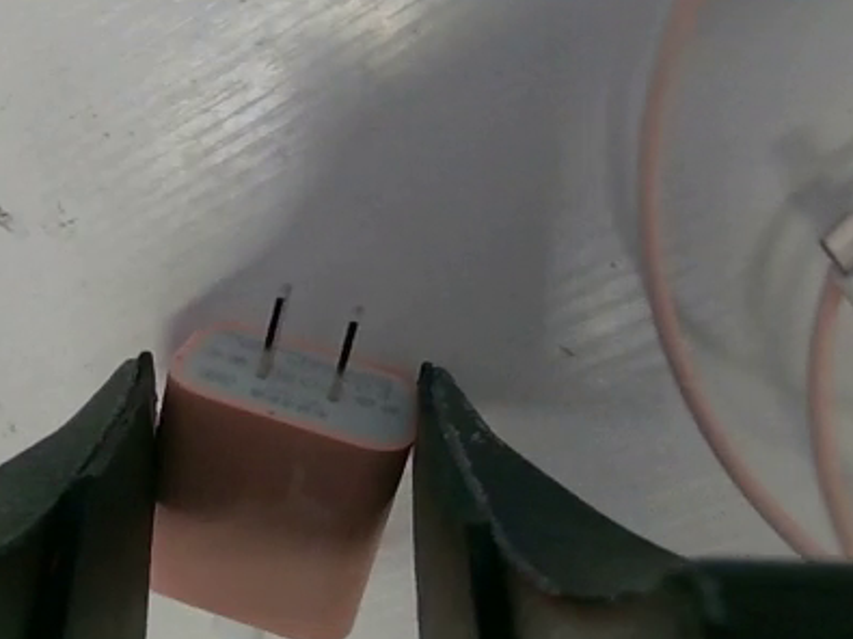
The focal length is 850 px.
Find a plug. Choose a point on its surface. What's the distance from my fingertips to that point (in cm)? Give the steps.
Where the fingertips would meet: at (297, 384), depth ≈ 14.9 cm
Plug: at (283, 441), depth ≈ 12.7 cm
Forward = object depth − fingertip depth = 12.7 − 14.9 = -2.2 cm
Right of the fingertips ≈ -0.1 cm
Down from the fingertips ≈ 0.6 cm
Straight-line distance = √(forward² + right² + down²) = √((-2.2)² + (-0.1)² + 0.6²) = 2.3 cm
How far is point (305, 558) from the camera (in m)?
0.134
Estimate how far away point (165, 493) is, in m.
0.133
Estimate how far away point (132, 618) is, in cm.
11.0
